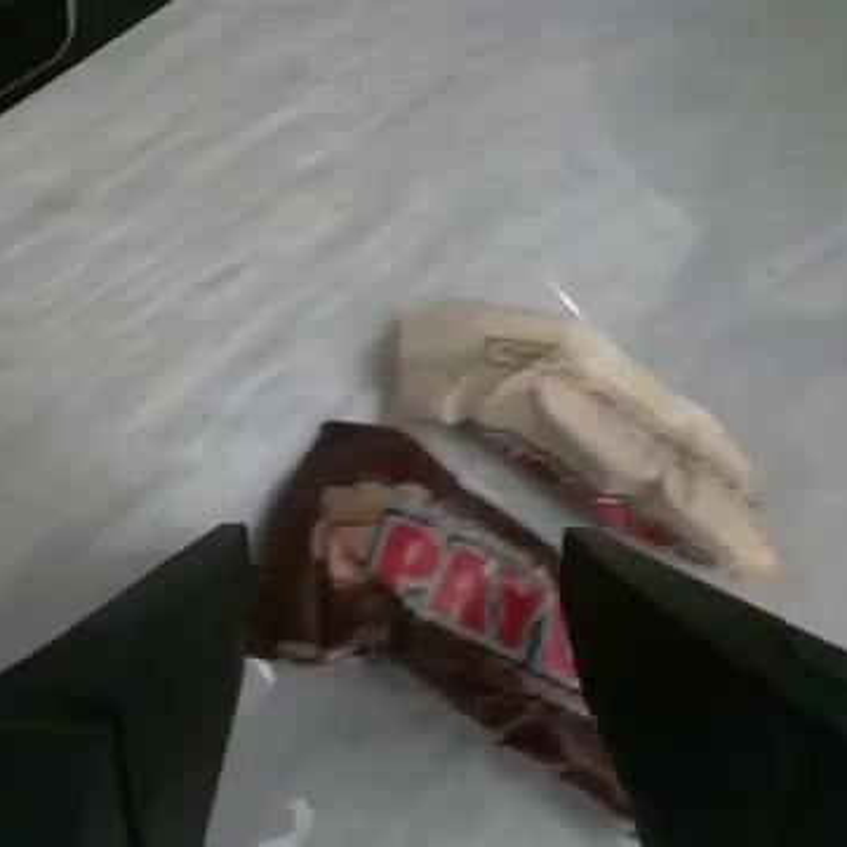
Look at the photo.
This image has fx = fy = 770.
What depth would a depth sensor at the camera report for the cream twisted candy located at (582, 424)?
1: 0.13 m
2: 0.06 m
3: 0.09 m
4: 0.19 m
-> 1: 0.13 m
The length of the cream twisted candy located at (582, 424) is what?
1: 0.11 m
2: 0.07 m
-> 2: 0.07 m
What depth would a depth sensor at the camera report for the dark brown bar located at (464, 617)?
1: 0.11 m
2: 0.06 m
3: 0.03 m
-> 1: 0.11 m
